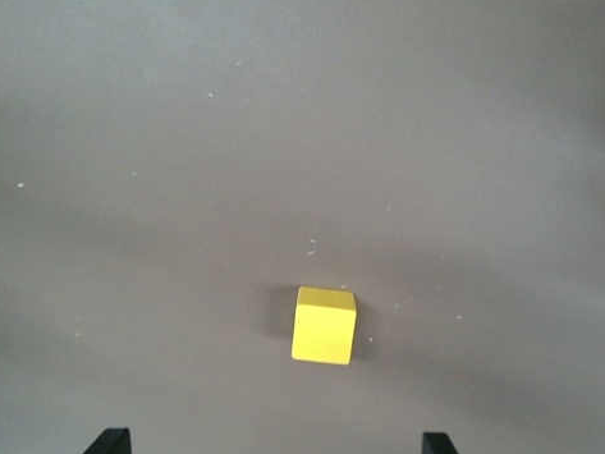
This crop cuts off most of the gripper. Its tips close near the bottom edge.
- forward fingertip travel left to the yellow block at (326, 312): 23.9 centimetres
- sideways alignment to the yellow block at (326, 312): 2.3 centimetres right
